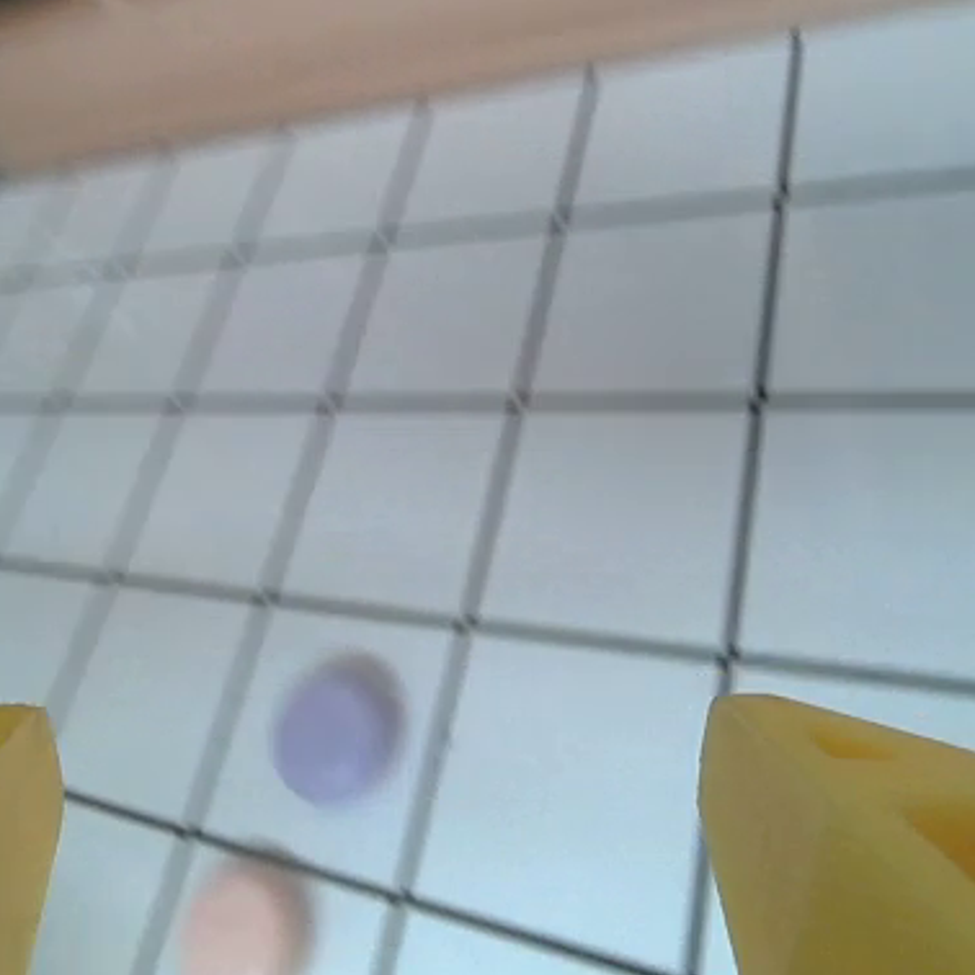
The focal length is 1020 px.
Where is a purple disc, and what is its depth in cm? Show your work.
Location: (339, 731)
Endpoints: (272, 729), (406, 729)
Span in pixels = 406 − 272 = 134 px
Actual span ≈ 5.2 cm
Depth = focal length × actual span / span in pixels = 1020 × 5.2 / 134 = 39.6 cm
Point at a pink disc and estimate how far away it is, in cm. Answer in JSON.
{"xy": [246, 922], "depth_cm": 37.1}
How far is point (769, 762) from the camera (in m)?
0.08
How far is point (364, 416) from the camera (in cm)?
48.3
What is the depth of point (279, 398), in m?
0.52
